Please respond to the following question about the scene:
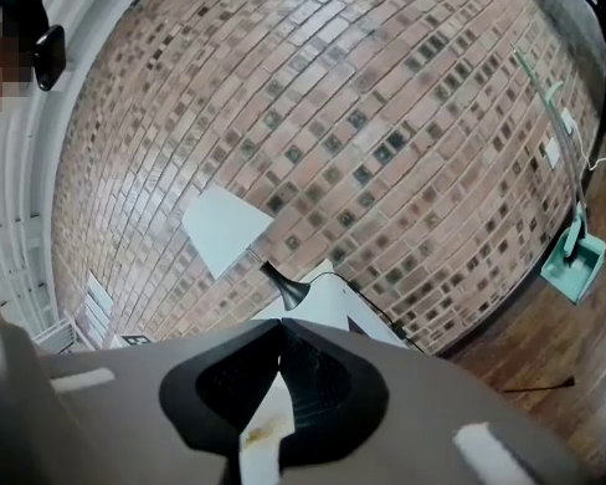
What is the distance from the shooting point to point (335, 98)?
440 millimetres

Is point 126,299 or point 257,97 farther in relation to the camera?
point 126,299

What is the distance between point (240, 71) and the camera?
424 millimetres

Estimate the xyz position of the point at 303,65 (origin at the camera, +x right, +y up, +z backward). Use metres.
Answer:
(0.016, 0.509, -0.411)

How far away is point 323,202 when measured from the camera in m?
0.54

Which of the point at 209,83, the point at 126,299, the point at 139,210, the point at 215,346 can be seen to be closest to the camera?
the point at 215,346

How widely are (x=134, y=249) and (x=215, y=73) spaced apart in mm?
824

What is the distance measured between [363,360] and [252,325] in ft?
0.19

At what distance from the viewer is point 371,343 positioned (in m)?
0.08

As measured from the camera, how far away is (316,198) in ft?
1.76

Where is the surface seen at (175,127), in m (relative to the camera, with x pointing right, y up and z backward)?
(-0.440, 0.403, -0.494)

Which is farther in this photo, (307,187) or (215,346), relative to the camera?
(307,187)

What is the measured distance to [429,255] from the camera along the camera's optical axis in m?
0.55

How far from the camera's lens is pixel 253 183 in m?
0.54

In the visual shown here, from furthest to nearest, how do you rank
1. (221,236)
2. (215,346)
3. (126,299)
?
(126,299) > (221,236) > (215,346)

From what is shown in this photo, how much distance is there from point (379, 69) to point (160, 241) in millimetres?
988

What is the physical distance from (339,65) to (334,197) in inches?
15.40

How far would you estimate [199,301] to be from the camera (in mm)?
713

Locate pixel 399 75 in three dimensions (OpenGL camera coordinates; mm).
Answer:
(293, 469, -396)

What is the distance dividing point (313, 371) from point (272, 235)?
522 mm

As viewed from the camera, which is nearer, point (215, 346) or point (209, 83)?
point (215, 346)

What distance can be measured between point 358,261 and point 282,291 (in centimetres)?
25.4

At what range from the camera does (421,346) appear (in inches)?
26.30
